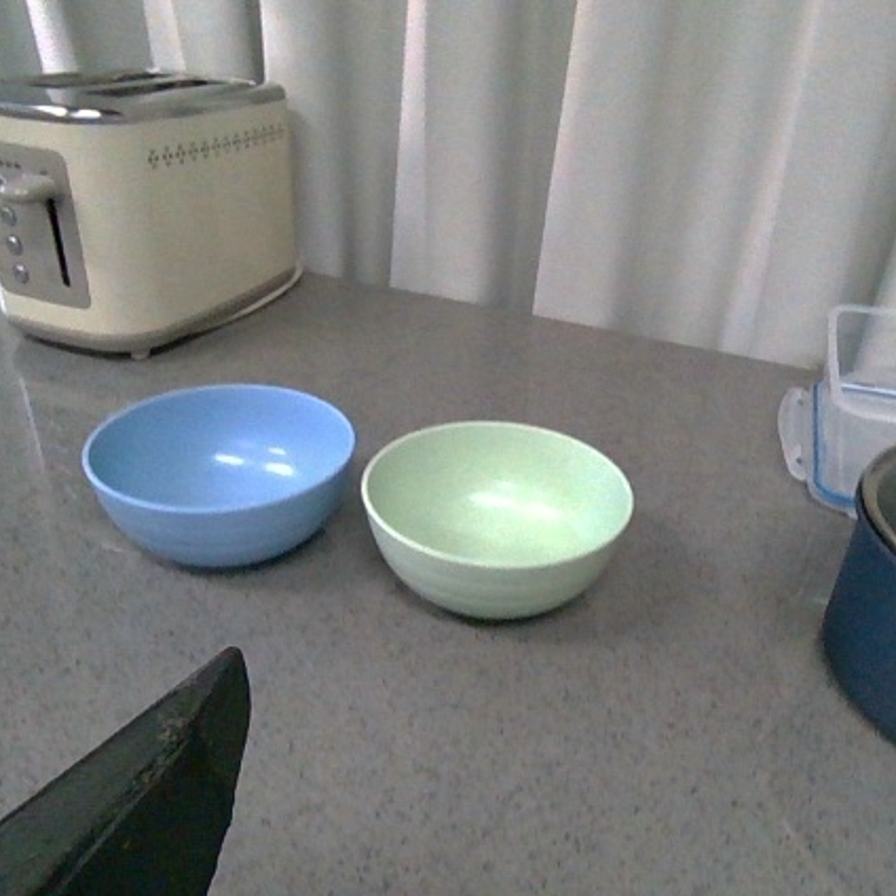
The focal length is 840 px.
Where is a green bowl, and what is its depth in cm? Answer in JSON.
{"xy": [499, 516], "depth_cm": 47.7}
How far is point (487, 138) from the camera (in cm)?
74.3
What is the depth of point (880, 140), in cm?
64.0
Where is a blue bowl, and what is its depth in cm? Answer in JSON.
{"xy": [218, 474], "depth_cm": 48.1}
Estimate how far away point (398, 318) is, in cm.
76.9
